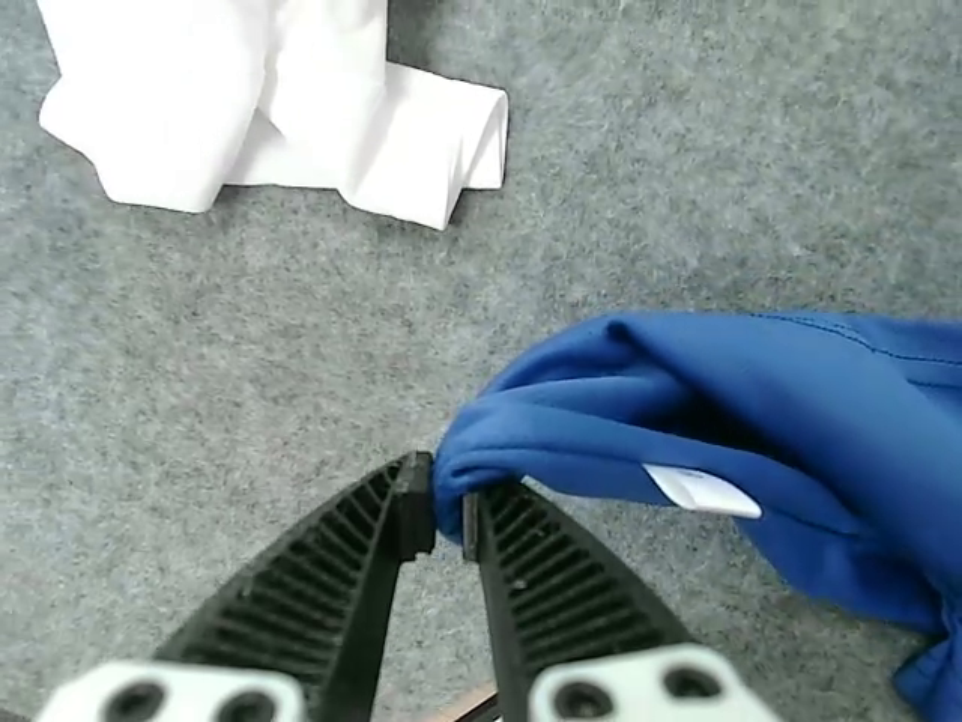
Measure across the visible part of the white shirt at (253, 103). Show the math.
Actual span ≈ 14.4 cm
Opposite edges: (50, 90), (507, 121)
Span in the image = √((507 − 50)² + (121 − 90)²) = 458 px
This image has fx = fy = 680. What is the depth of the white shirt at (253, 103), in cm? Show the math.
Depth = focal length × actual span ÷ span in the image = 680 × 14.4 ÷ 458 = 21.4 cm
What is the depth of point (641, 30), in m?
0.203
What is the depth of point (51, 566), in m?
0.246
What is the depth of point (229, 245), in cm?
22.4
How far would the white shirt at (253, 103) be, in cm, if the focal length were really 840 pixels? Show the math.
Depth = focal length × actual span ÷ span in the image = 840 × 14.4 ÷ 458 = 26.4 cm
